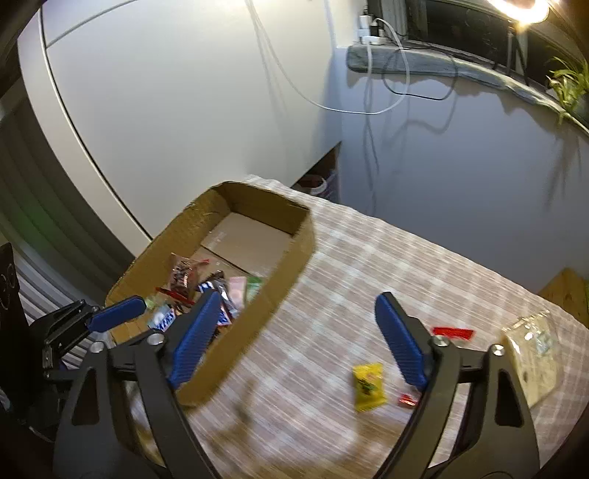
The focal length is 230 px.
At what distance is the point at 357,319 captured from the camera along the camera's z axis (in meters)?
0.221

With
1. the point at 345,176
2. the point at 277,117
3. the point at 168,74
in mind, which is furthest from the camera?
the point at 345,176

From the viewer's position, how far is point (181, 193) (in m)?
0.342

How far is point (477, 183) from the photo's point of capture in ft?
1.586

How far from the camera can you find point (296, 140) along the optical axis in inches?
20.94

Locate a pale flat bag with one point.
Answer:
[534,354]

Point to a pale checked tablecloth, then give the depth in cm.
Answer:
[368,265], 25.9 cm

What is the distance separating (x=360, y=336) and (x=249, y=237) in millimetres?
197

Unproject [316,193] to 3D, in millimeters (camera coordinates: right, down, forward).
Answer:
(67, -129, 733)

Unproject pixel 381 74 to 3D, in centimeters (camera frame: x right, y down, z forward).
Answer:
(22.6, -41.5, 46.1)

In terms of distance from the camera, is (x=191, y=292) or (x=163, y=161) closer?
(x=191, y=292)

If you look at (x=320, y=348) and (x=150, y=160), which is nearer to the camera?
(x=320, y=348)

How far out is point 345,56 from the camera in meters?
0.475

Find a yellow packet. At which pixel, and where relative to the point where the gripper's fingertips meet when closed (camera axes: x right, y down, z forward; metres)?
(368,385), offset (0.066, 0.103, 0.037)

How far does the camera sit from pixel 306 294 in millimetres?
251

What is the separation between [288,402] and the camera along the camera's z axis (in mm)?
174

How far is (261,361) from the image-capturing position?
0.677 ft

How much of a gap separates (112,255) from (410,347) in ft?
1.724

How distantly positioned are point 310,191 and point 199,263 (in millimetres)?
505

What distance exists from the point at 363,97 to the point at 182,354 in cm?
68.8
